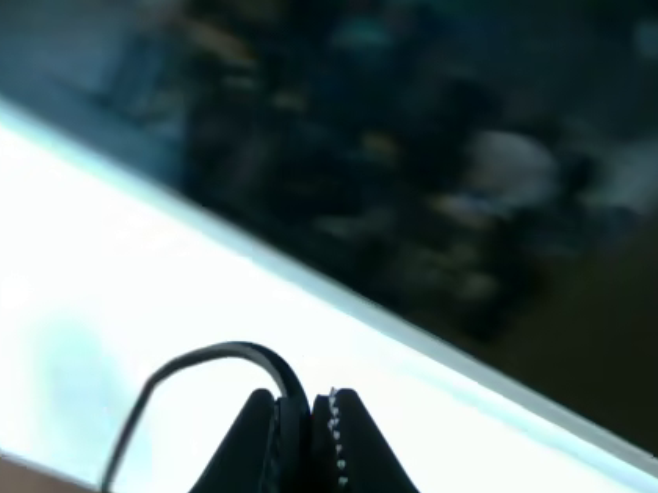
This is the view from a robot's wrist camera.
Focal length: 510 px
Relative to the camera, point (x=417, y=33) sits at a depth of 116.2 centimeters.
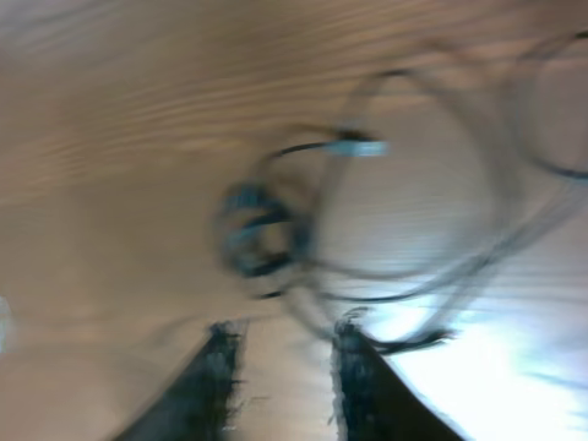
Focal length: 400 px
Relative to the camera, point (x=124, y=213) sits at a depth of 49.7 centimeters.
